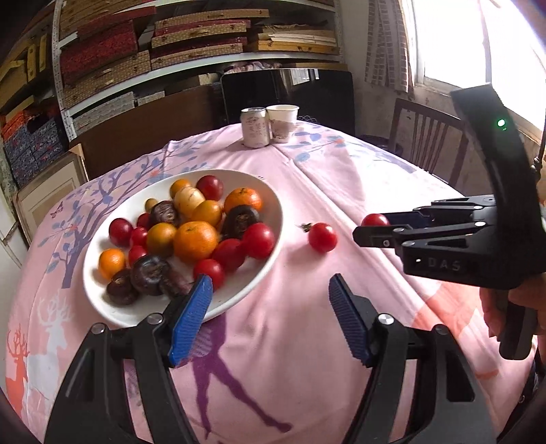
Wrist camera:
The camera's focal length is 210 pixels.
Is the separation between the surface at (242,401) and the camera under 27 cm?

yes

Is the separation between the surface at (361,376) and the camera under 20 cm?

yes

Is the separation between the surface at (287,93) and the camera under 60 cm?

no

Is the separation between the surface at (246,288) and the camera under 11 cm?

no

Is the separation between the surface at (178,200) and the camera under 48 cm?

yes

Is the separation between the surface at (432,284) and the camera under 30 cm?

yes

